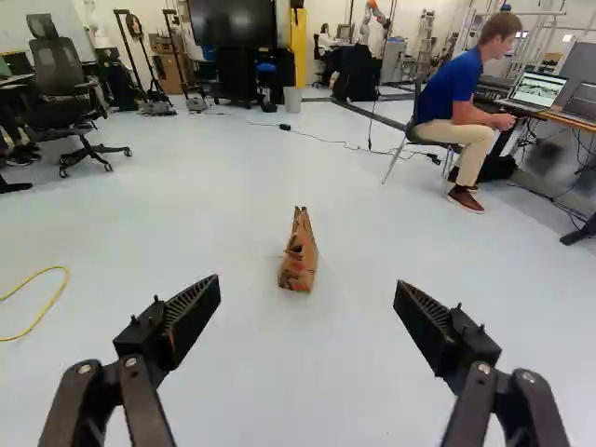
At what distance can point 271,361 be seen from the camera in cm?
91.6

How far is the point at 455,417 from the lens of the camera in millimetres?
83

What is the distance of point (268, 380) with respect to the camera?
864 mm

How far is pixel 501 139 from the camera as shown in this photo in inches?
77.24

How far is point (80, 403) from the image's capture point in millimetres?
82

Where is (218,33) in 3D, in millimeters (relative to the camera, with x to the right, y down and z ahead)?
(-1498, -3387, 3730)

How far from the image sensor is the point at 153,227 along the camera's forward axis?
156.8 cm

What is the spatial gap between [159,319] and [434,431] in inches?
41.09

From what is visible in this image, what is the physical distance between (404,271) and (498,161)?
5.762ft

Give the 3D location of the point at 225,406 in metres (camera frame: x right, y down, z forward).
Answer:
(-0.292, 0.636, 0.796)

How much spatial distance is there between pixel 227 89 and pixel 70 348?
15.659 ft

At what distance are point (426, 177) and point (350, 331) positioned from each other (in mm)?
1905

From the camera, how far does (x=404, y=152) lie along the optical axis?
279.3 centimetres

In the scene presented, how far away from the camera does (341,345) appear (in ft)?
3.20

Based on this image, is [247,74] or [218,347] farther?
[247,74]

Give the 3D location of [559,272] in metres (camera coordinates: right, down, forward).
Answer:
(1.548, 0.250, 1.312)

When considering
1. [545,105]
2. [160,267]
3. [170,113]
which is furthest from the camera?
[170,113]

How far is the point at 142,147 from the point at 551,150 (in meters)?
4.37

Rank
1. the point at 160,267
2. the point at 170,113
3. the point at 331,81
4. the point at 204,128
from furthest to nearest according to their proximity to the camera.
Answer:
the point at 331,81, the point at 170,113, the point at 204,128, the point at 160,267

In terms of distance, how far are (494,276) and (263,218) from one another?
1.53 meters

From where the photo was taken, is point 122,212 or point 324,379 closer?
point 324,379

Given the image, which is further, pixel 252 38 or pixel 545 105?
pixel 252 38

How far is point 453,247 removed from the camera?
147.1cm
